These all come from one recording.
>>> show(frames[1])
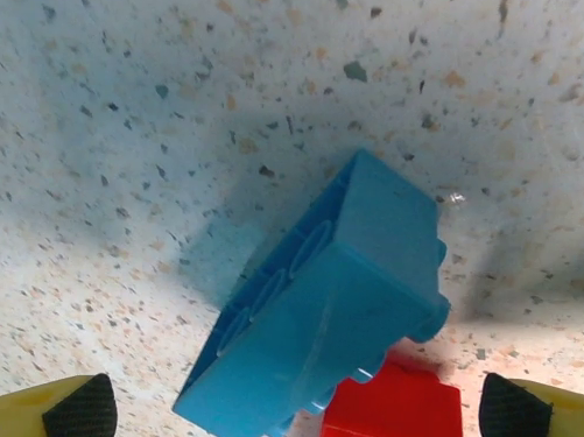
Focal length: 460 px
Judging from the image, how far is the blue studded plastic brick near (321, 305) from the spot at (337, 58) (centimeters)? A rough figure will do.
~4 centimeters.
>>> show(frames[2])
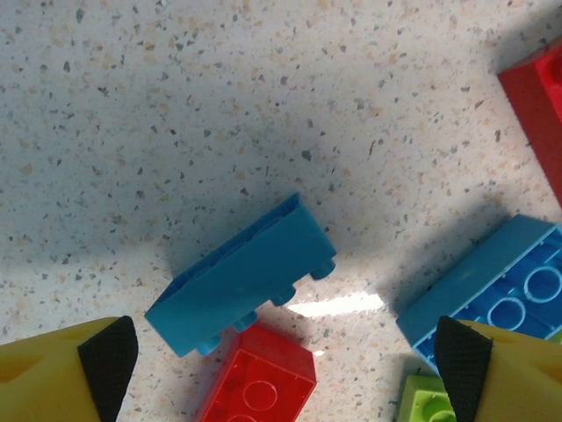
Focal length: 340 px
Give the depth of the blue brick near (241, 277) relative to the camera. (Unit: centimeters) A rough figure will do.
~11 centimeters.
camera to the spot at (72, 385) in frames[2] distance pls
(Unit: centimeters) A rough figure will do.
~7 centimeters.
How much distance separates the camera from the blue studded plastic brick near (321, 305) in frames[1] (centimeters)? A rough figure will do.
~7 centimeters.
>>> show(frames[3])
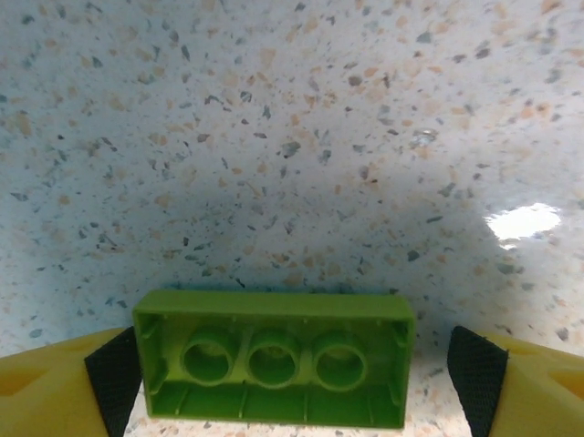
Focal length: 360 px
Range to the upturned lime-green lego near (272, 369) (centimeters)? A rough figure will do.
~9 centimeters.
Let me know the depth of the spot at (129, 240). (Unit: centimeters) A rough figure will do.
~9 centimeters.
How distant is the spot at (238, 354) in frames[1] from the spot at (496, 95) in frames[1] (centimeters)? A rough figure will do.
~6 centimeters.
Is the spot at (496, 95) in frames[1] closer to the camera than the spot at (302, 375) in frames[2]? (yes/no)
Yes.
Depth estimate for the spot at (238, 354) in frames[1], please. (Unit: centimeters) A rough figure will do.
~8 centimeters.
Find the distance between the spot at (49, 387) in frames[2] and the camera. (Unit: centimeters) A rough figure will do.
~6 centimeters.
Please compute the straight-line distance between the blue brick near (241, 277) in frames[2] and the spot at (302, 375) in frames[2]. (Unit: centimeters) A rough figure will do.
~4 centimeters.
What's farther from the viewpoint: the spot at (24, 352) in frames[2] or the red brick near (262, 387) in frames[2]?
The red brick near (262, 387) in frames[2].
